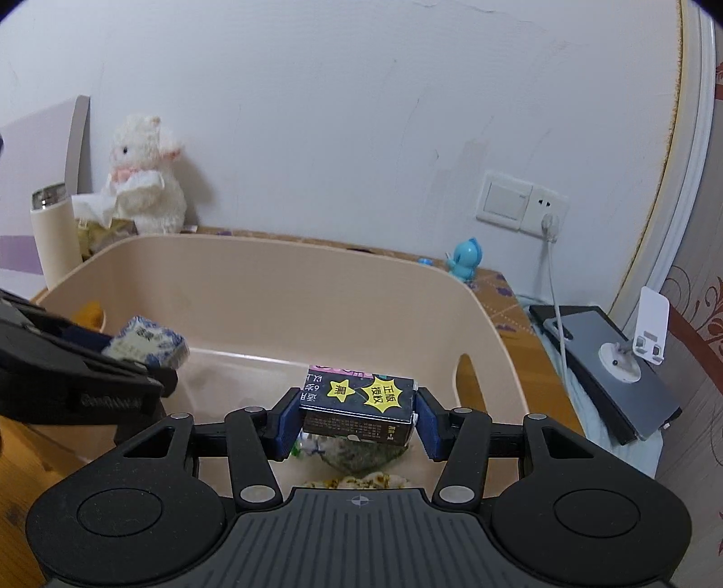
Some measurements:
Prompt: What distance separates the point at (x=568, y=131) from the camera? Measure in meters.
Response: It's about 0.431 m away.

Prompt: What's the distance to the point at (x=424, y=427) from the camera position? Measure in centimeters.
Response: 11.3 cm, roughly.

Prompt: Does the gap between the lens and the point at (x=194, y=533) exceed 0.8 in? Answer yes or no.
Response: yes

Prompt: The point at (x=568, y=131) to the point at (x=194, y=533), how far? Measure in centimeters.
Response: Straight line: 64.7 cm.

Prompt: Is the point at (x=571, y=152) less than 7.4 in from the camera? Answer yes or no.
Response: no

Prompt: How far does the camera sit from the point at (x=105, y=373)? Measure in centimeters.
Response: The depth is 10.7 cm.

